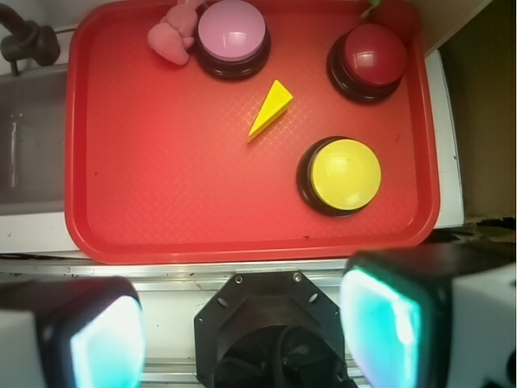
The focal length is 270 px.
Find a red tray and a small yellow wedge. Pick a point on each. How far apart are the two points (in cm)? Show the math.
Red tray: at (162, 186), depth ≈ 29.4 cm
Small yellow wedge: at (271, 109), depth ≈ 26.9 cm
Offset in the image plane ≈ 14.0 cm
Depth offset = 29.4 − 26.9 = 2.5 cm
Total distance = √(offset in the image plane² + depth offset²) = √(14.0² + 2.5²) = 14.2 cm
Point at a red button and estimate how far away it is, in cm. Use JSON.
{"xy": [375, 56], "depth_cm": 27.2}
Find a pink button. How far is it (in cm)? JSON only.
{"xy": [232, 35], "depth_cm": 27.2}
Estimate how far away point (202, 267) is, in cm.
28.5
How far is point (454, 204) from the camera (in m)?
0.304
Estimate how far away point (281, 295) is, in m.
0.266
